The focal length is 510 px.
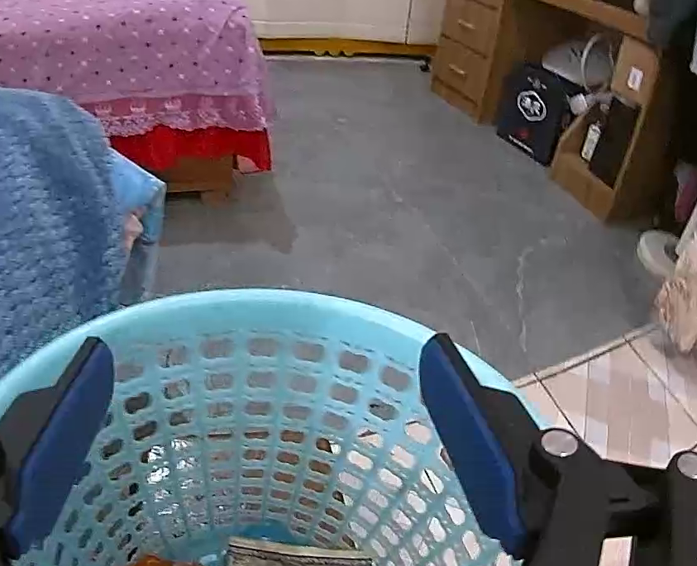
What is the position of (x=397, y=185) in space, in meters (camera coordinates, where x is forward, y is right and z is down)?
(1.423, 0.141, -0.272)

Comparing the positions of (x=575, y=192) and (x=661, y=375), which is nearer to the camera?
(x=661, y=375)

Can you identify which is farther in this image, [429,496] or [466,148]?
[466,148]

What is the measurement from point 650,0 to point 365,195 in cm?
94.7

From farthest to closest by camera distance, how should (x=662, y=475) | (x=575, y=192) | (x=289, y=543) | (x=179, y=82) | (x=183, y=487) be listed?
(x=575, y=192) > (x=179, y=82) > (x=289, y=543) > (x=183, y=487) > (x=662, y=475)

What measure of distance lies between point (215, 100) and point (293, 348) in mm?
850

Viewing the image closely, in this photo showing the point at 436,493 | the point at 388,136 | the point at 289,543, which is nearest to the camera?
the point at 436,493

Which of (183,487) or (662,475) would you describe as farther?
(183,487)

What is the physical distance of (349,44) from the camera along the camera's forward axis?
2.42m

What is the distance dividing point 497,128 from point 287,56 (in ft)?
3.65

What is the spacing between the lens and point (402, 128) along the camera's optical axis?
5.787ft

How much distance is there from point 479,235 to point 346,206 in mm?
355

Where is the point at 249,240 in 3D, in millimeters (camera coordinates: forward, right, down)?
(1123, -221, -95)

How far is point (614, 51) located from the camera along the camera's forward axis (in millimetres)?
1428

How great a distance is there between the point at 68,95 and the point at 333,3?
180.5 cm

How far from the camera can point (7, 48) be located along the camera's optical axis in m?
0.74

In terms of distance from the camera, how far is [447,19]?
194.6 cm

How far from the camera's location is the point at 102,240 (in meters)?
0.38

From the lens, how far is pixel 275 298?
0.25 m

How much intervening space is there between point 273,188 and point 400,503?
1114 millimetres

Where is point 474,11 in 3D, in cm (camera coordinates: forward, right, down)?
(177.5, 53.8, -104.4)

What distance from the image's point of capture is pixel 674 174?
1385mm

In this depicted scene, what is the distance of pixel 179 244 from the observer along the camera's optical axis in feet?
3.48
